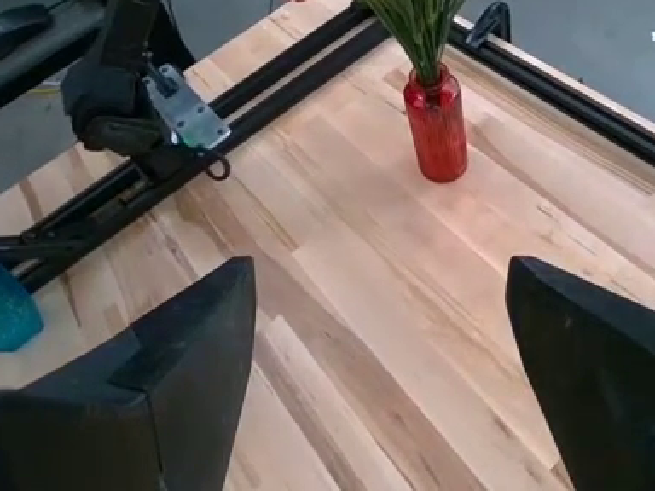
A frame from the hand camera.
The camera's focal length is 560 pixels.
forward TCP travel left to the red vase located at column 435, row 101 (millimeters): 394
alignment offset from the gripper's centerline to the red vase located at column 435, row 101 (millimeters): 73 right and 48 down
